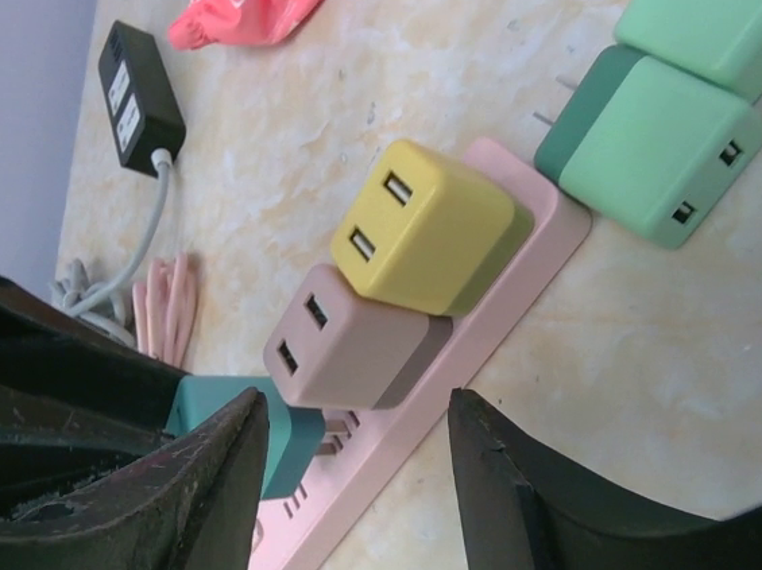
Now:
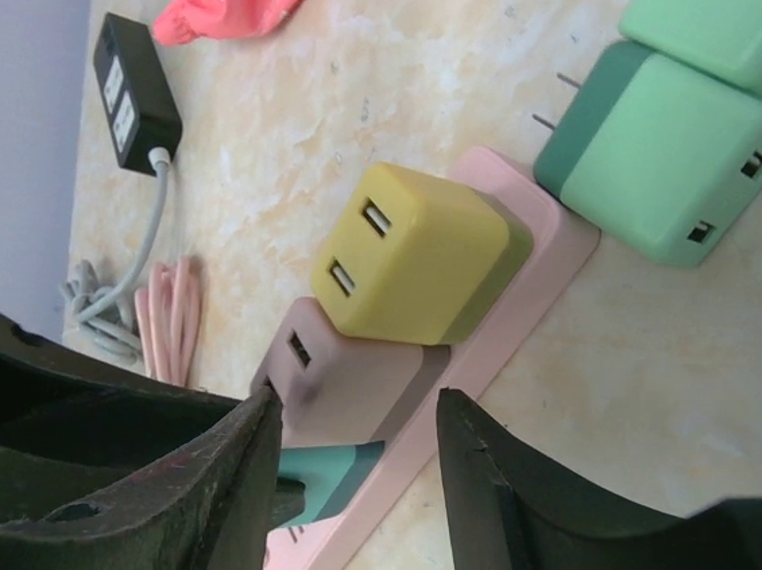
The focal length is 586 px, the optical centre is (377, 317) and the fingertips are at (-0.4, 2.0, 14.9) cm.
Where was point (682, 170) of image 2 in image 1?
[668, 156]
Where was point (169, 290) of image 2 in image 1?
[165, 285]
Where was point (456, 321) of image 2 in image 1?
[461, 293]
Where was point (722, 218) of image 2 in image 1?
[703, 202]
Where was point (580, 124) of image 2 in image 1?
[577, 119]
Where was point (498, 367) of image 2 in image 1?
[495, 344]
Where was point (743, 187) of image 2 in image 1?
[721, 174]
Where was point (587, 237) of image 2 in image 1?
[582, 220]
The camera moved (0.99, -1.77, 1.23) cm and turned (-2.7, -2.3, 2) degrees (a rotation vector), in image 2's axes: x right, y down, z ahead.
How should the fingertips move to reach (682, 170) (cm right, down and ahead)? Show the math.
Same point in image 1: (668, 156)
Lens distortion: small
Corrected for the turn = (668, 156) rotated by (2.7, 2.3, -2) degrees = (696, 111)
Parallax in y = 111 - 170 = -59 px
Pixels from centre = 111 - 317 = -206 px
Depth = (focal length * move down - pixels from centre * move ahead) / parallax = (586 * (-1.77) - (-206) * 1.23) / (-59) = (-1037.22 - (-253.38)) / (-59) = -783.84 / (-59) = 13.3 cm
Right of the camera = (x - centre x) * depth / focal length = (682 - 377) * 13.3 / 586 = 6.9 cm
Down from the camera = (y - centre y) * depth / focal length = (170 - 317) * 13.3 / 586 = -3.3 cm
Offset = (right, down, depth) - fingertips = (6.9, -3.3, 13.3) - (-0.4, 2.0, 14.9) = (7.3, -5.3, -1.6) cm
Between the fingers? no
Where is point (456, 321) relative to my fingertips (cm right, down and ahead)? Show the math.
Same point in image 1: (461, 293)
Lens distortion: small
Corrected for the turn = (461, 293) rotated by (2.7, 2.3, -2) degrees = (484, 262)
Parallax in y = 262 - 321 = -59 px
Pixels from centre = 262 - 317 = -55 px
Depth = (focal length * move down - pixels from centre * move ahead) / parallax = (586 * (-1.77) - (-55) * 1.23) / (-59) = (-1037.22 - (-67.65)) / (-59) = -969.57 / (-59) = 16.4 cm
Right of the camera = (x - centre x) * depth / focal length = (456 - 377) * 16.4 / 586 = 2.2 cm
Down from the camera = (y - centre y) * depth / focal length = (321 - 317) * 16.4 / 586 = 0.1 cm
Offset = (right, down, depth) - fingertips = (2.2, 0.1, 16.4) - (-0.4, 2.0, 14.9) = (2.6, -1.9, 1.5) cm
Between the fingers? no
